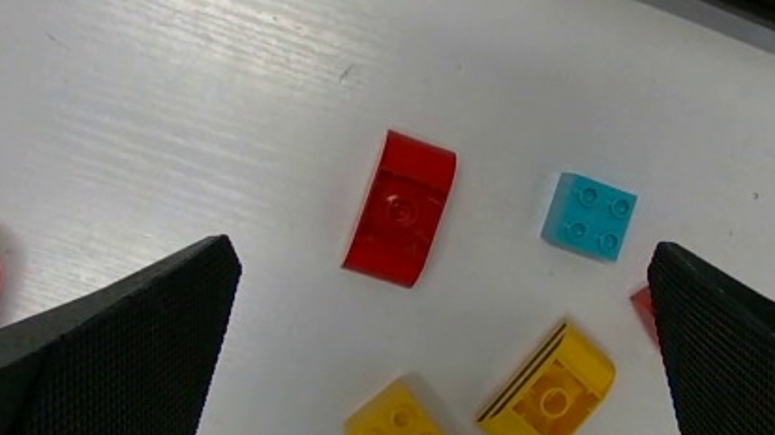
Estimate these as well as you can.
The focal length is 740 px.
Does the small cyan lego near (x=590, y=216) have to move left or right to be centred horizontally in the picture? left
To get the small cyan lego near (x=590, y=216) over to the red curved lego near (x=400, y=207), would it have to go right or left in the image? left
